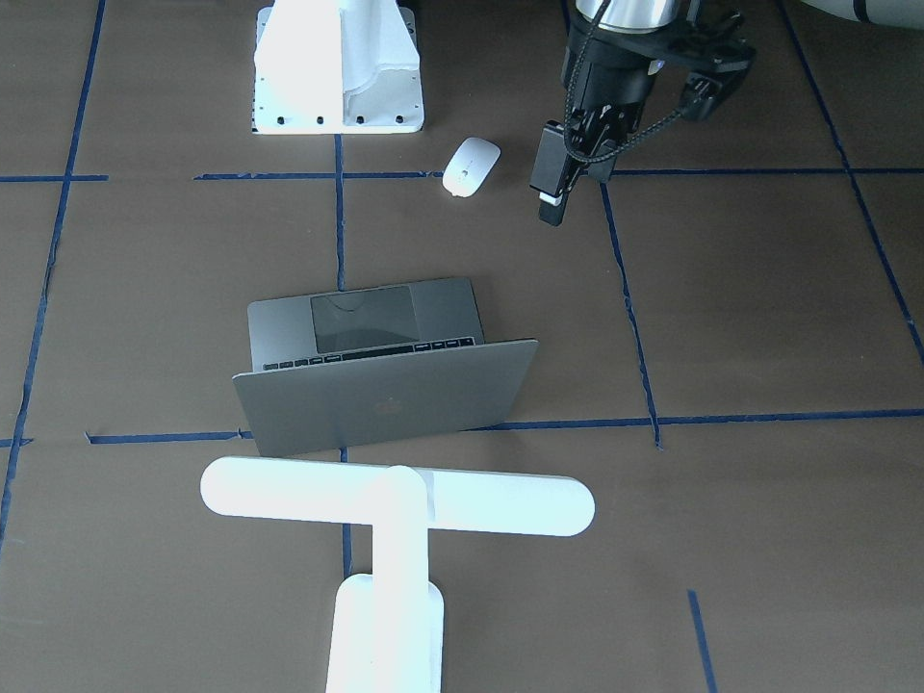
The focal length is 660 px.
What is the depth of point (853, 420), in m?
0.873
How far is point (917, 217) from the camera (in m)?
1.016
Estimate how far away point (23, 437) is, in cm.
81.5
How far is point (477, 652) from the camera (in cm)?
73.8
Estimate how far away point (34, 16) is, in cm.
110.5
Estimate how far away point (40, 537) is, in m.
0.770
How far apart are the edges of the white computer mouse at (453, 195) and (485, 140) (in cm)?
11.1
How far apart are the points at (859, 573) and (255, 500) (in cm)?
74.6
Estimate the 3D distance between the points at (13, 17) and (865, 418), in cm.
142.0
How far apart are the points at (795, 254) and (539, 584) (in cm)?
62.3
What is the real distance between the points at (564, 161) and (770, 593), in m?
0.588
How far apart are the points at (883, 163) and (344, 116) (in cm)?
85.9
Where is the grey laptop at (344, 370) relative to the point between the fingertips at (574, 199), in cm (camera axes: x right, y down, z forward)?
-22.0, 16.2, 2.1
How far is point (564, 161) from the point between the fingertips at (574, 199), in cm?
10.7
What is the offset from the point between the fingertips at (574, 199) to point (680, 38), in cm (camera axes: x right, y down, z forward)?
3.7, -8.5, -14.5
